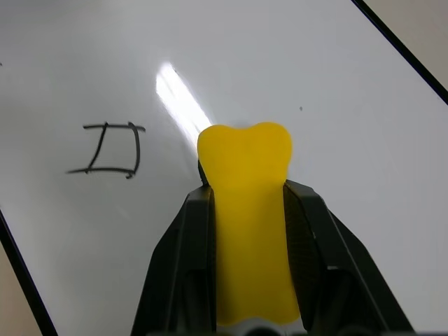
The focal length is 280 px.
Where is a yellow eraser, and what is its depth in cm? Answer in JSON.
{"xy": [245, 162], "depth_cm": 9.6}
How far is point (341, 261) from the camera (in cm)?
6.2
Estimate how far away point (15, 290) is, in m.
0.116
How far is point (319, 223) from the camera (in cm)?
6.9
